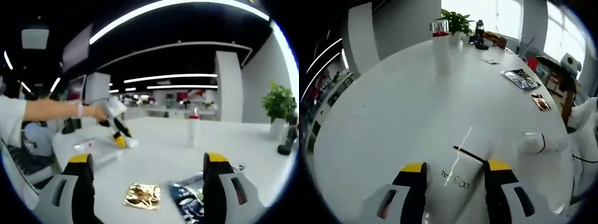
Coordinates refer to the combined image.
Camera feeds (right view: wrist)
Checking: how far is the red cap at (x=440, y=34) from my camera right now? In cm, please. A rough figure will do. 18
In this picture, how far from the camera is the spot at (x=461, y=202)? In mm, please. 89
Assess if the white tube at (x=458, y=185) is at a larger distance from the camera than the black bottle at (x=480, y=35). no
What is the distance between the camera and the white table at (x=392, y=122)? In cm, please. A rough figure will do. 17
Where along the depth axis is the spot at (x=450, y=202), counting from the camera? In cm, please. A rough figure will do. 9
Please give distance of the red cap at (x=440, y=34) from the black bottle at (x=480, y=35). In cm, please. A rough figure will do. 62
